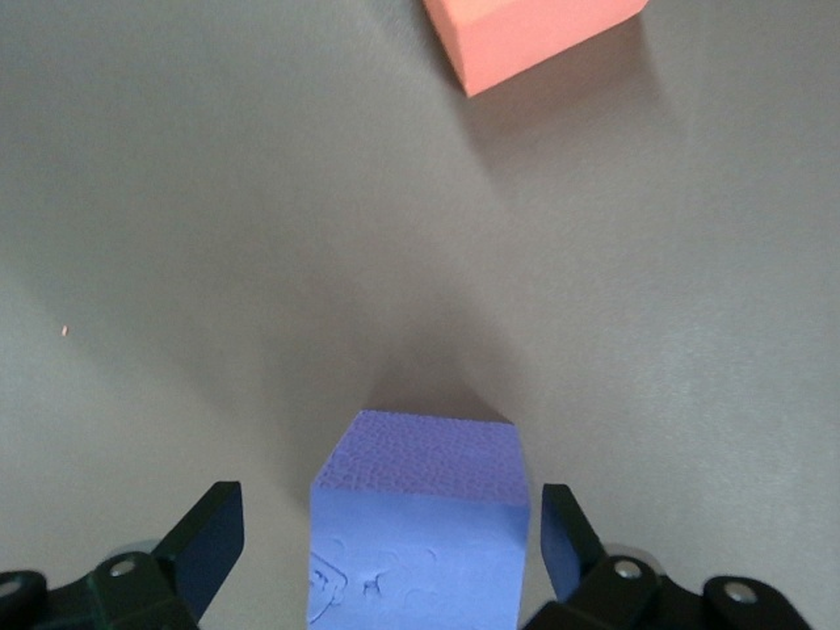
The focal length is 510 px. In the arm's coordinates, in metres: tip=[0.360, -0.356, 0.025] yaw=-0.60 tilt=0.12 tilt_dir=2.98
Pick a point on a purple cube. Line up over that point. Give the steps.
Purple cube: pixel (420, 525)
Going straight down, the gripper lands at: (392, 512)
Offset right in the image ≈ 0.013 m
Offset up in the image ≈ 0.011 m, after correcting for the viewing angle (in raw pixels, the point is below the landing spot)
Image right, in the arm's axes = (cos(yaw), sin(yaw)) = (cos(-0.60), sin(-0.60)) = (0.825, -0.565)
Image up, in the arm's axes = (-sin(yaw), cos(yaw)) = (0.565, 0.825)
Move = offset right × image right + offset up × image up = 0.013 × (0.825, -0.565) + 0.011 × (0.565, 0.825) = (0.017, 0.002) m
Goal = tip + move = (0.360, -0.356) + (0.017, 0.002) = (0.377, -0.354) m
Distance to move = √(0.017² + 0.002²) = 0.017 m
Lined up before the move (within 0.02 m)? 0.017 < 0.02, so yes
